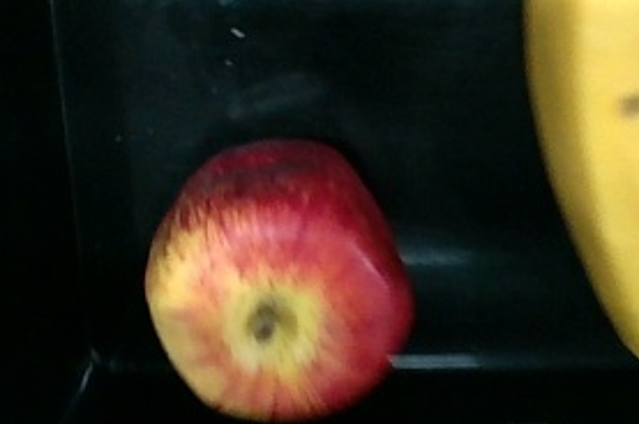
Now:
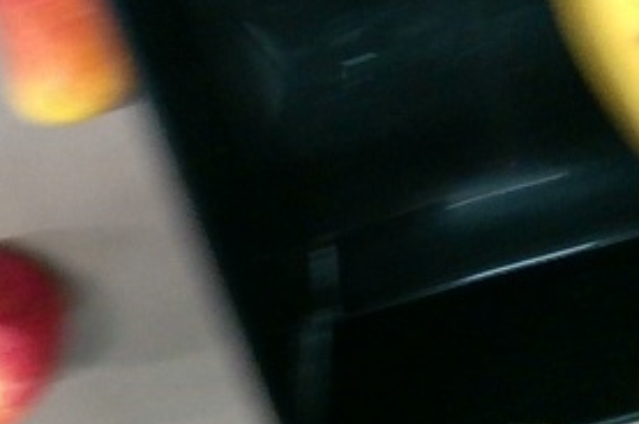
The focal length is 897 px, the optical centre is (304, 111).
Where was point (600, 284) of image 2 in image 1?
[474, 417]
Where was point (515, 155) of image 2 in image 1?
[411, 218]
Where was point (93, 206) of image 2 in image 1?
out of view
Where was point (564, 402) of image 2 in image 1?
out of view
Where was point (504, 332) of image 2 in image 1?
out of view
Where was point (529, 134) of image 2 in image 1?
[436, 196]
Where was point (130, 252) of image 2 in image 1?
out of view
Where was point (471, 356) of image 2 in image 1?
out of view
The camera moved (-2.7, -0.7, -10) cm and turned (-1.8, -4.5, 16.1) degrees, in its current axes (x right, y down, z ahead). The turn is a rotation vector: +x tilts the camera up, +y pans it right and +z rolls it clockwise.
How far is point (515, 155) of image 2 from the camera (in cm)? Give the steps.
In image 1: (411, 218)
Lens distortion: small
With the camera's turn undone = (411, 218) rotated by (1.8, 4.5, -16.1) degrees = (504, 147)
Parallax in x = 504 - 515 = -11 px
Pixels from centre = 504 - 304 = 200 px
Depth = (focal length * move right - pixels from centre * move ahead) / parallax = (897 * (-2.7) - 200 * (-10)) / (-11) = (-2421.9 - (-2000)) / (-11) = -421.9 / (-11) = 38.4 cm
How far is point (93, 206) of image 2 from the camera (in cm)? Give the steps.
In image 1: out of view, so can't triangulate
Estimated depth ≈ 39.0 cm
